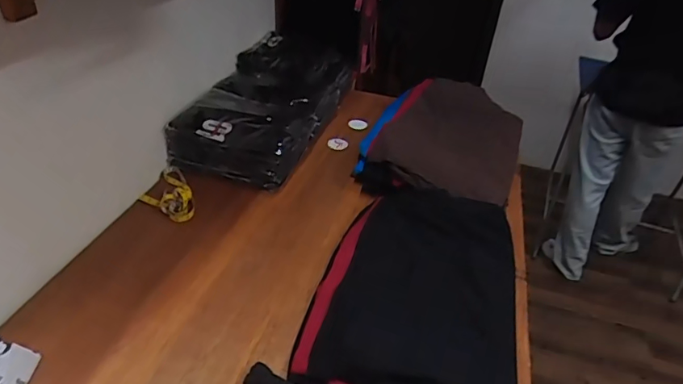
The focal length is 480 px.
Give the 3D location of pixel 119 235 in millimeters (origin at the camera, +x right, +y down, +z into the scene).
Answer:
(-465, 92, 1010)

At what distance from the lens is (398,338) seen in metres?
0.864

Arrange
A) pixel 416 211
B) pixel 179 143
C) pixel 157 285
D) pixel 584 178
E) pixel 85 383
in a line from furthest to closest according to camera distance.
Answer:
pixel 584 178 → pixel 179 143 → pixel 416 211 → pixel 157 285 → pixel 85 383

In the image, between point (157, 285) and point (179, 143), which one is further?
point (179, 143)

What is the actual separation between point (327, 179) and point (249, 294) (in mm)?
409

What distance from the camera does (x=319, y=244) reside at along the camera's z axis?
1.087 metres

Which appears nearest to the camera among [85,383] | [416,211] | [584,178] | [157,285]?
[85,383]

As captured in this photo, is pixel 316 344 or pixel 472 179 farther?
pixel 472 179

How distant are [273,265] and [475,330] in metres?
0.424

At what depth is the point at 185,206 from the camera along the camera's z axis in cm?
110.5

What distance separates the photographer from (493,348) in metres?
0.864

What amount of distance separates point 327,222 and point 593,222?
1479 millimetres

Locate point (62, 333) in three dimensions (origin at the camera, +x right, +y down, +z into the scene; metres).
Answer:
(-0.475, 0.241, 0.820)

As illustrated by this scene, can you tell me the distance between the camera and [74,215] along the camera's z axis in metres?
1.145

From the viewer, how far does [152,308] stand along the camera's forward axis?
35.16 inches

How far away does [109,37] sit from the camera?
1.199m

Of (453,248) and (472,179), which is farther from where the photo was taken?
(472,179)

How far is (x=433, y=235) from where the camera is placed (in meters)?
1.009

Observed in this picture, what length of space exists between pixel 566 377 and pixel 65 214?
1.731 meters

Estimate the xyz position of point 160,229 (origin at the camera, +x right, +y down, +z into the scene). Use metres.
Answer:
(-0.395, 0.082, 1.050)

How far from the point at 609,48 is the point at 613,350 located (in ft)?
3.953

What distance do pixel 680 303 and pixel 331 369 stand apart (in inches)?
83.72

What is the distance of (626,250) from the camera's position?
2.397 meters
